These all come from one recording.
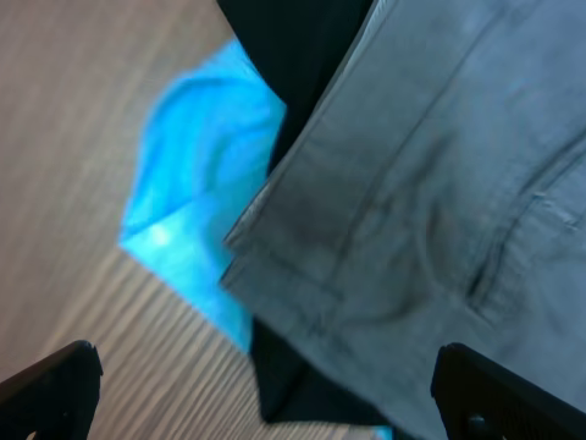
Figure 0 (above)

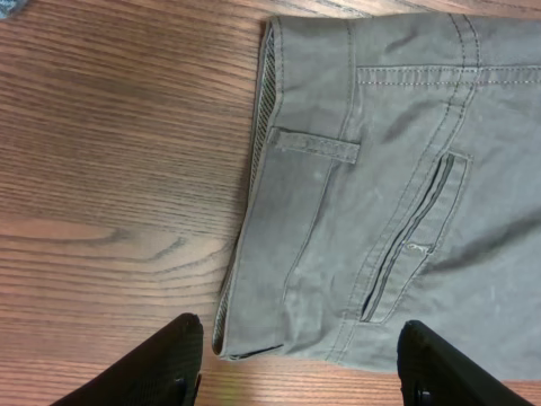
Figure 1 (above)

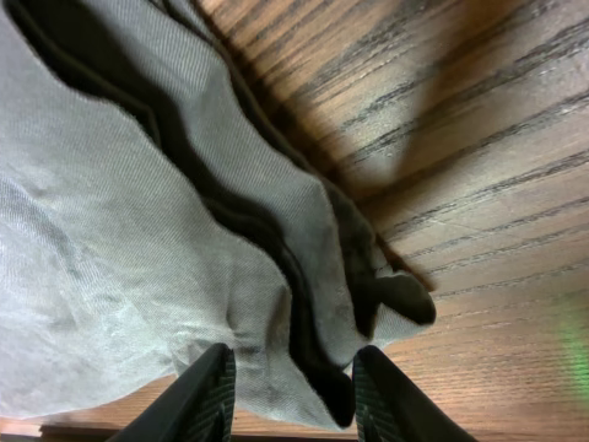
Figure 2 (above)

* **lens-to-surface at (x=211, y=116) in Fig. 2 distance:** 72 millimeters
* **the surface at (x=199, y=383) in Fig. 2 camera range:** 71 millimeters
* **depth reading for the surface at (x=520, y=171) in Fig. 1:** 230 millimeters
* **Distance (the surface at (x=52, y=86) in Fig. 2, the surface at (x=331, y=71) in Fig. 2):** 51 millimeters
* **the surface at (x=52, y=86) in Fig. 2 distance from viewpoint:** 72 millimeters
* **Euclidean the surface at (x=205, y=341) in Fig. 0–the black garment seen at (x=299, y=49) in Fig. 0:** 159 millimeters
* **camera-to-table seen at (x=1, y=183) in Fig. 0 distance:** 202 millimeters
